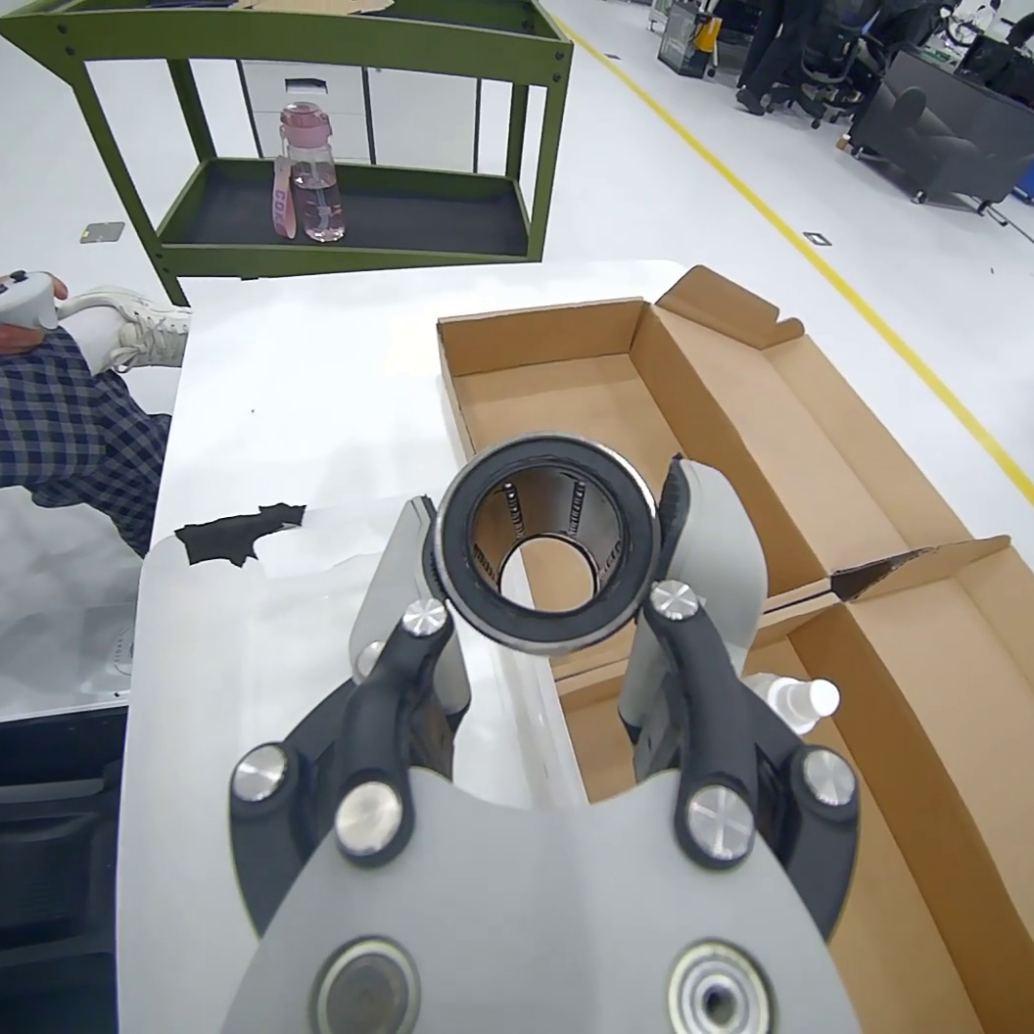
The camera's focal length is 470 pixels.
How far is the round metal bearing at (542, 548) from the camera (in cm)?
10.7
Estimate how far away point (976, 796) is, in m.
0.256
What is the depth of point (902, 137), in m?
2.747
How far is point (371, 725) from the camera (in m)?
0.070
